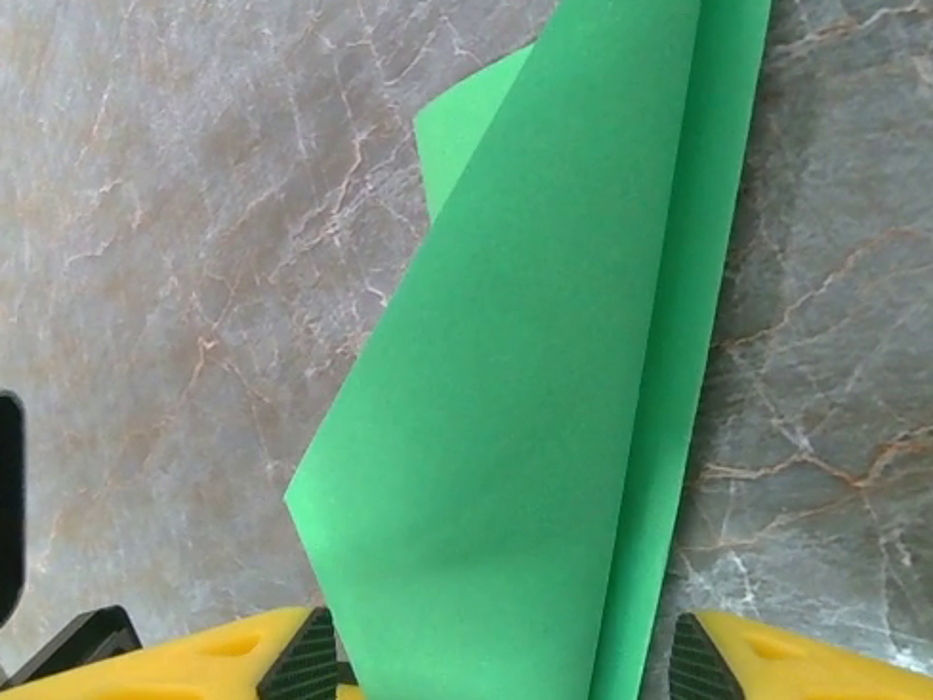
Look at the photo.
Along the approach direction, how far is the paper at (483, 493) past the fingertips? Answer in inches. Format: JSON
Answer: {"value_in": 0.5}
